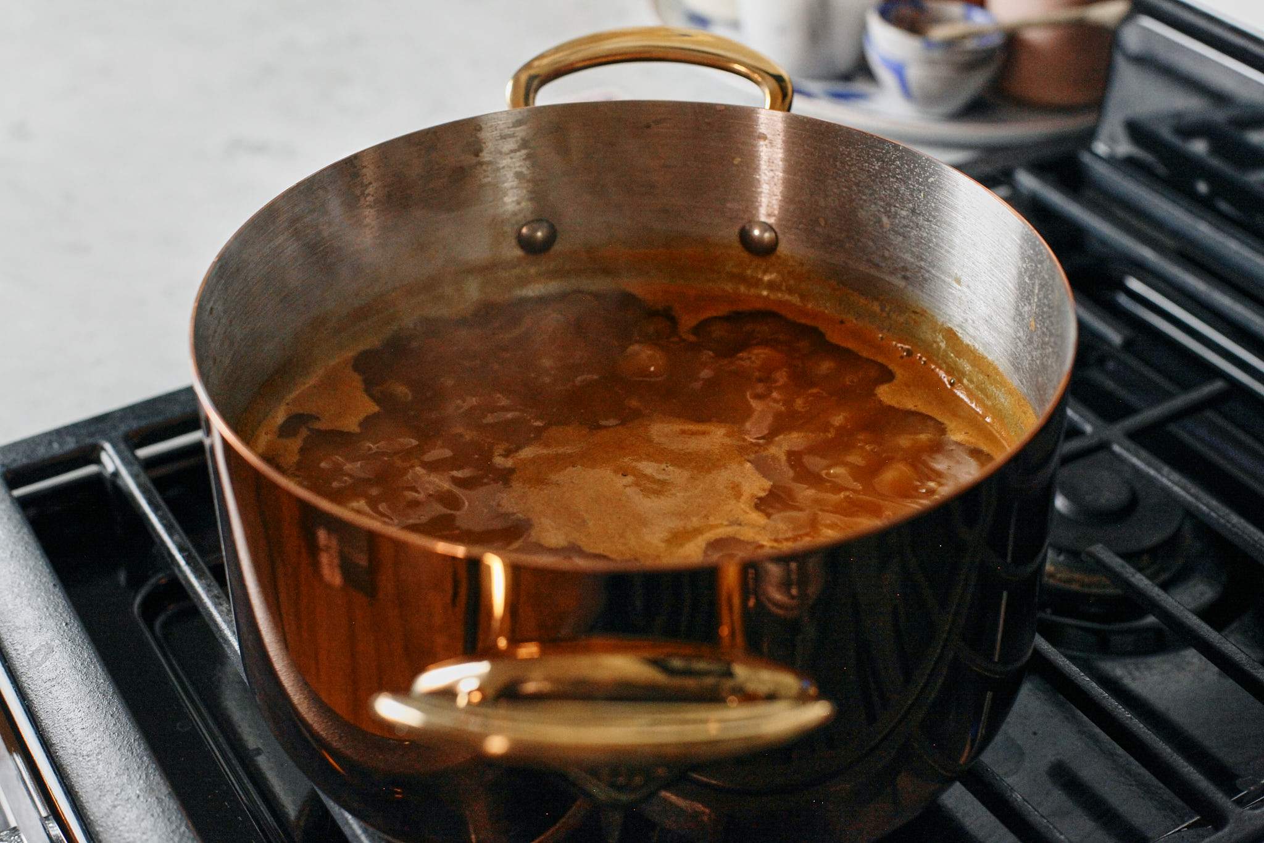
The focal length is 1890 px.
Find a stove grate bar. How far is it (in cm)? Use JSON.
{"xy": [170, 537], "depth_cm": 61.3}
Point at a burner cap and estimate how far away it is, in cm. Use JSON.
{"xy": [1110, 508], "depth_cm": 64.3}
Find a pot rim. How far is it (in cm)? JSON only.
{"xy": [599, 561], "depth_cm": 45.4}
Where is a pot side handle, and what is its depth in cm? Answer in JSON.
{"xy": [610, 705], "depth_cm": 43.5}
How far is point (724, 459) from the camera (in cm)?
60.1
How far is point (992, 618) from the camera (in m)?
0.498
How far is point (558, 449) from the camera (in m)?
0.611
